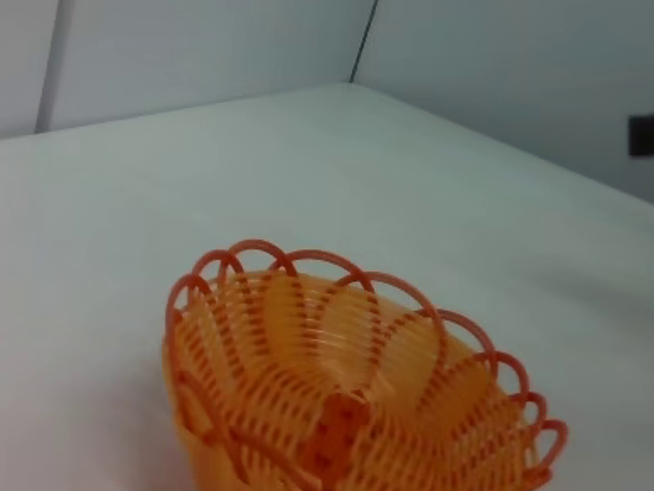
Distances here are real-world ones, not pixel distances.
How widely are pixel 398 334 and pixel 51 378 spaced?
13.7cm

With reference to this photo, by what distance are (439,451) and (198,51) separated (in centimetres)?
40.3

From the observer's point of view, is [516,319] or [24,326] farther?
[516,319]

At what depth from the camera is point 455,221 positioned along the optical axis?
659 mm

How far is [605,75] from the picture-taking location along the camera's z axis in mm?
850

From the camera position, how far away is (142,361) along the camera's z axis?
0.401m

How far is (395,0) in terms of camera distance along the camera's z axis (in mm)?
897

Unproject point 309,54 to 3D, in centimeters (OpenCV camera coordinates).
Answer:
(-1.5, -15.7, 83.9)

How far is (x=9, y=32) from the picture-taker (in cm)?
53.9

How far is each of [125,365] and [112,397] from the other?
0.023 meters

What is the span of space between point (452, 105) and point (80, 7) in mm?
415

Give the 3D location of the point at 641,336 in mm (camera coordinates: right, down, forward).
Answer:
(172, 49, 571)

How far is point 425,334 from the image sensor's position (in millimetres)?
420

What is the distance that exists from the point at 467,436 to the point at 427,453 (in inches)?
0.63

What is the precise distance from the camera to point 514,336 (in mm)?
524

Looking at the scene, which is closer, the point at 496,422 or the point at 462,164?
the point at 496,422

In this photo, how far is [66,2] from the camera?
0.567 metres

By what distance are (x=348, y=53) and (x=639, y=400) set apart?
1.600ft

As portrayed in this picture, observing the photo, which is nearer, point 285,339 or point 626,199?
point 285,339

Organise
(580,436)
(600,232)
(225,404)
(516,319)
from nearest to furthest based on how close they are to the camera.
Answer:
(225,404) < (580,436) < (516,319) < (600,232)

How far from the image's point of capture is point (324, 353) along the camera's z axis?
0.411 metres

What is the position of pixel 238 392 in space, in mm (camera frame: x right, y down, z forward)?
(-31, 52, 366)

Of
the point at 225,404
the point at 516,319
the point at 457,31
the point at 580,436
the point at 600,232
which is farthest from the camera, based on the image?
the point at 457,31
